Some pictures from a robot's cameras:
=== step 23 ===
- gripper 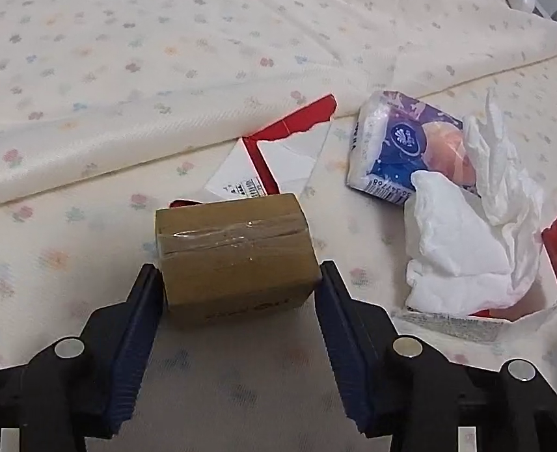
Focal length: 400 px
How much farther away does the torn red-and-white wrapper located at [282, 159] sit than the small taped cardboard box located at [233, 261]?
4.8cm.
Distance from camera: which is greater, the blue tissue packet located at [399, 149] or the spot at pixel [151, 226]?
The blue tissue packet located at [399, 149].
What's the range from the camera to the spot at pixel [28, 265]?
12.2cm.
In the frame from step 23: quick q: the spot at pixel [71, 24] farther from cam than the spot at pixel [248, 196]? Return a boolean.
True
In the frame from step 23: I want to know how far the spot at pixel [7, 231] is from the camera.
12.6cm.
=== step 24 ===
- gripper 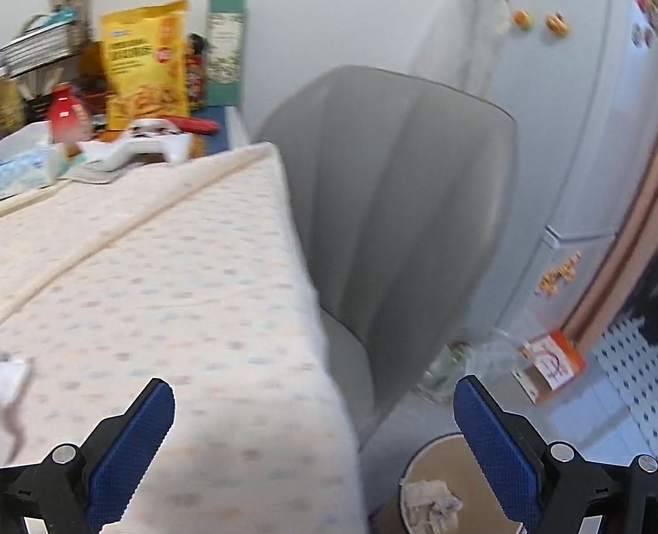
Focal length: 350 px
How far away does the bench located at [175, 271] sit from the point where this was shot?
30.8cm.
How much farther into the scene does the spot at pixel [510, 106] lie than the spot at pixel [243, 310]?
56.9cm.
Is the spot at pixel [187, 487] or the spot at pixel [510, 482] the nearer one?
The spot at pixel [510, 482].
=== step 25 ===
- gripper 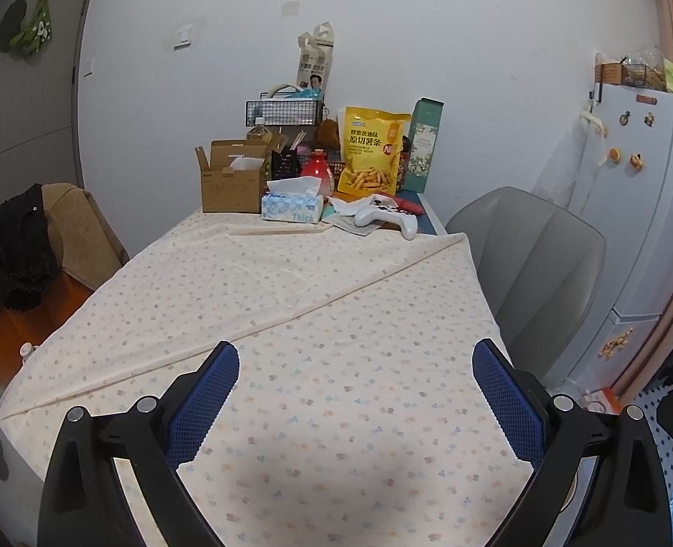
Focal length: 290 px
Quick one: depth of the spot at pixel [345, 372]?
34.5cm.
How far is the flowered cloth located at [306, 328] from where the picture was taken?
40.6cm.
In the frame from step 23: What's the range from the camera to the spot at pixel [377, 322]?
9.7cm.
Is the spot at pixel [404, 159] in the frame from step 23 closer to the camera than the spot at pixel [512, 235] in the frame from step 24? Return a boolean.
True
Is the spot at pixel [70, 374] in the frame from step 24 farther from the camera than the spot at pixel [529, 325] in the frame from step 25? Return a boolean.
False
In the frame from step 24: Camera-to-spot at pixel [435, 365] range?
98.2cm.
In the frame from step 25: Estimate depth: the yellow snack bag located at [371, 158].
85.7cm.
